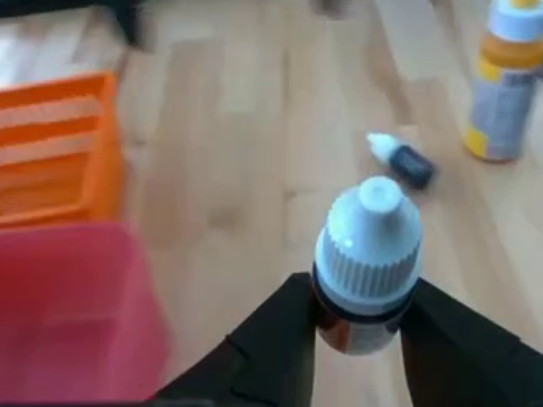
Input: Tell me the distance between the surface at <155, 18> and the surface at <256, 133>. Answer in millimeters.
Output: 195 mm
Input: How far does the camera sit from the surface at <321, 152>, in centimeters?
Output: 33 cm
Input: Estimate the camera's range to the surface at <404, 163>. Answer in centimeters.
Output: 29 cm
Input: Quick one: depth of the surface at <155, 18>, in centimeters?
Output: 47 cm
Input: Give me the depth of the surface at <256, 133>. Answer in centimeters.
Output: 35 cm
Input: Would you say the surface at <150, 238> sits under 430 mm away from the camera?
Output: yep
